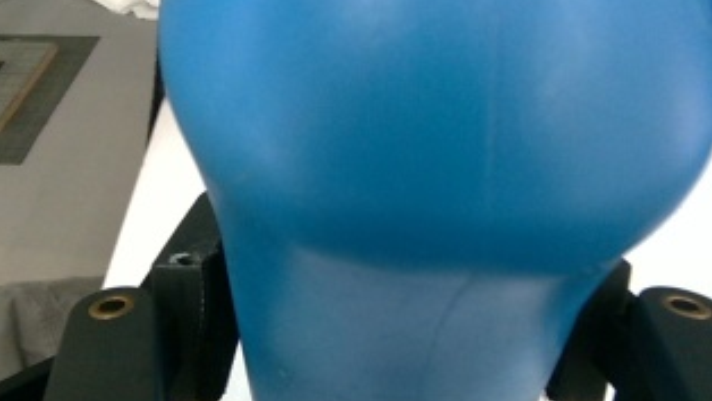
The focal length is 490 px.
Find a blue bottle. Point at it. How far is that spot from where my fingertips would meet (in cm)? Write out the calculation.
Where the fingertips would meet: at (362, 218), depth ≈ 11.2 cm
Blue bottle: at (443, 78), depth ≈ 4.1 cm
Ahead = object depth − fingertip depth = 4.1 − 11.2 = -7.1 cm
Right of the fingertips ≈ 0.1 cm
Down from the fingertips ≈ -1.6 cm
Distance = √(ahead² + right² + down²) = √((-7.1)² + 0.1² + (-1.6)²) = 7.3 cm
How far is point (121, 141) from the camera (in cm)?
132.8
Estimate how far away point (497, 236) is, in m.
0.044
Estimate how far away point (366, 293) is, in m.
0.050
